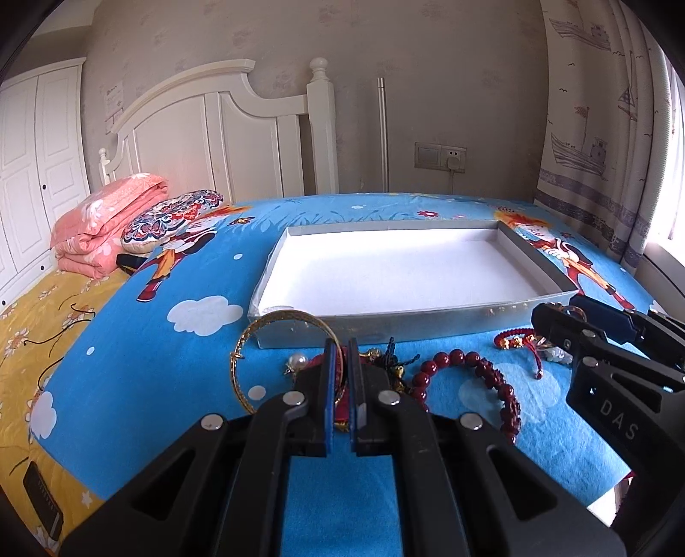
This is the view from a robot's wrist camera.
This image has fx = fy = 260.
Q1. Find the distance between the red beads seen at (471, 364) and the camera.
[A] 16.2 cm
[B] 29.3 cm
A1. [A] 16.2 cm

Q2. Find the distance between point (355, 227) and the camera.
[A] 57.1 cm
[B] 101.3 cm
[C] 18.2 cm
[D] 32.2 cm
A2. [D] 32.2 cm

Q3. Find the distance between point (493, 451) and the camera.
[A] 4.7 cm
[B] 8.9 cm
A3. [A] 4.7 cm

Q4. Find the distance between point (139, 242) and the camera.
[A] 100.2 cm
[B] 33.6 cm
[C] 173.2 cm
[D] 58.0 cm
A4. [D] 58.0 cm

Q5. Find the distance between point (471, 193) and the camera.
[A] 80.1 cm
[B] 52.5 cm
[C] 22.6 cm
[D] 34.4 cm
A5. [A] 80.1 cm

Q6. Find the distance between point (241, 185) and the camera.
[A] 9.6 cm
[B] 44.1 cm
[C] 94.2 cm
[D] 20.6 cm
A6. [C] 94.2 cm

